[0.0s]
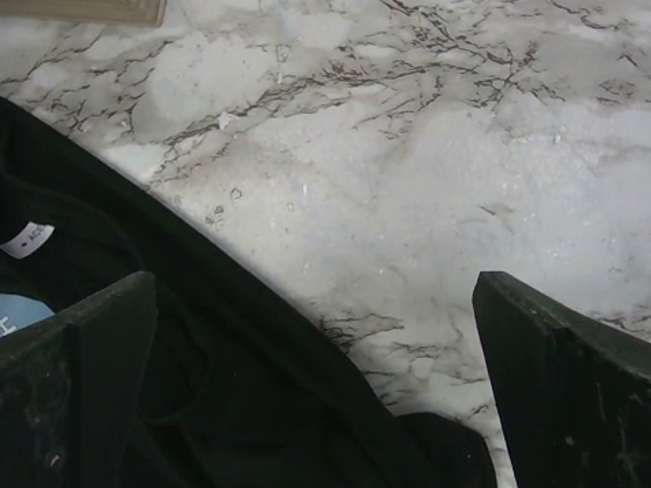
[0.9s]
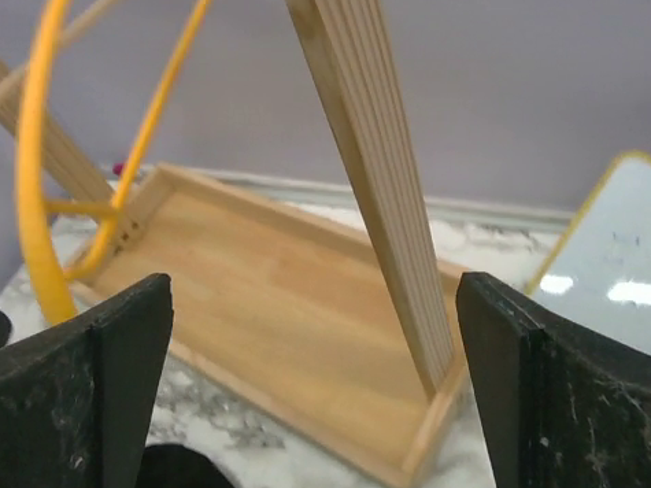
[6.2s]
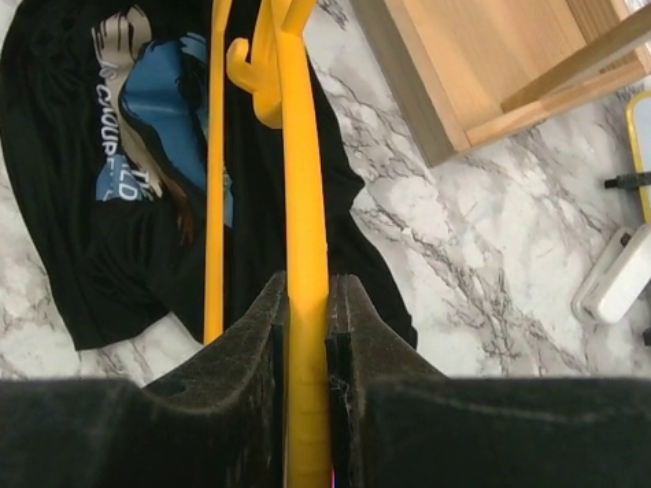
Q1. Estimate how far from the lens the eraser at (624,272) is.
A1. 18.2 inches

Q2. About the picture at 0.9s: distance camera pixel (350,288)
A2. 26.8 inches

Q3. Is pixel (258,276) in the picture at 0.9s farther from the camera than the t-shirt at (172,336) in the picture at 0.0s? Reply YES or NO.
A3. YES

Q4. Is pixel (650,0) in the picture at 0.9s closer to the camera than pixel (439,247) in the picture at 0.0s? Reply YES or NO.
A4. NO

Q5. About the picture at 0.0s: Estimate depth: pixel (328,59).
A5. 9.9 inches

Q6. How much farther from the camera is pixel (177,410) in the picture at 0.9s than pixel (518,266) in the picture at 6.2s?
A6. 6.6 inches

